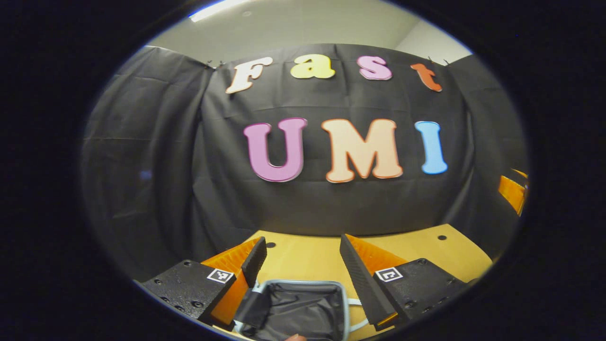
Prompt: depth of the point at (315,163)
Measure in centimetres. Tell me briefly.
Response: Looking through the camera, the point at (315,163) is about 62.6 centimetres away.

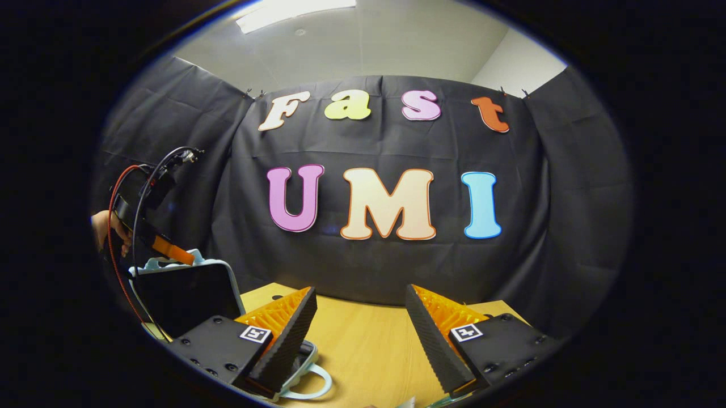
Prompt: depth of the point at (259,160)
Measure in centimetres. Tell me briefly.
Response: Looking through the camera, the point at (259,160) is about 81.7 centimetres away.

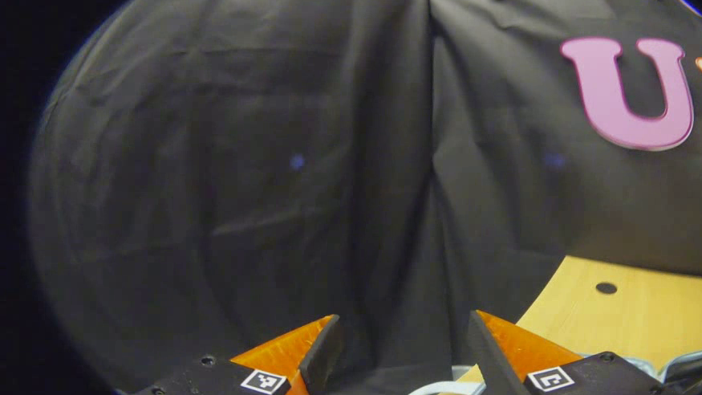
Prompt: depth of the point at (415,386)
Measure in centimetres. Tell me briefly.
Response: Looking through the camera, the point at (415,386) is about 59.7 centimetres away.

